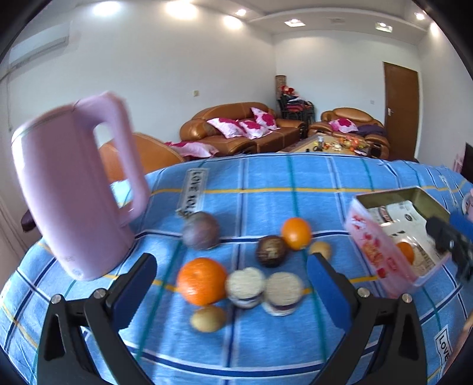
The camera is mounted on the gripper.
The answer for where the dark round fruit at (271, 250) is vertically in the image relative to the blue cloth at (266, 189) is down.
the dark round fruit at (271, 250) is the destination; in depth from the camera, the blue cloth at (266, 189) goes closer
